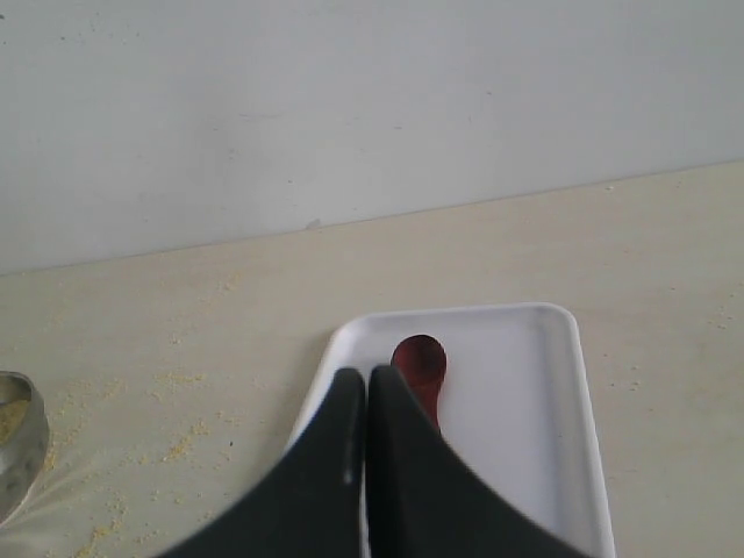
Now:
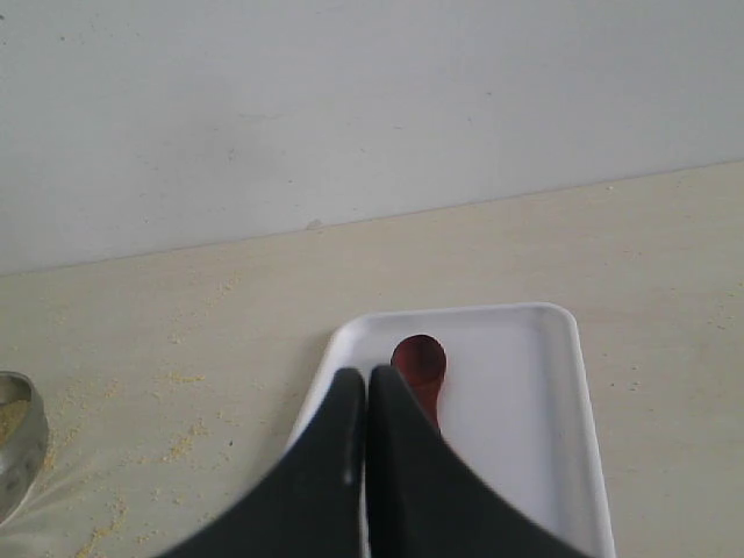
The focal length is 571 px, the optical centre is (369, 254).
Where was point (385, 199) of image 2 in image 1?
[385, 199]
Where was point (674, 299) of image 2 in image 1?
[674, 299]
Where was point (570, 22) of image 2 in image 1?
[570, 22]
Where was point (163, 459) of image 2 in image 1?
[163, 459]
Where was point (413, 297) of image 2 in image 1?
[413, 297]
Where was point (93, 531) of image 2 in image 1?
[93, 532]
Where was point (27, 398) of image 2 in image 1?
[27, 398]
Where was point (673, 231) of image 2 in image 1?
[673, 232]
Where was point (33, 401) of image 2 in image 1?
[33, 401]
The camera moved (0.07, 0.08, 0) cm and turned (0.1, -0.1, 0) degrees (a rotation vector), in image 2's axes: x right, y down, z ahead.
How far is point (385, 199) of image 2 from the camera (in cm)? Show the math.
In image 1: (385, 199)
Lens distortion: small
Corrected for the turn = (385, 199) rotated by (-0.1, 0.1, 0) degrees = (386, 200)
Disparity in x = 386 - 385 = 1 px, too small to triangulate
Depth by eye ~ 67.8 cm
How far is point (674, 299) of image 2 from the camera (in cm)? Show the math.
In image 1: (674, 299)
Lens distortion: small
Corrected for the turn = (674, 299) rotated by (-0.1, 0.1, 0) degrees = (675, 300)
Disparity in x = 675 - 674 = 1 px, too small to triangulate
Depth by eye ~ 44.0 cm
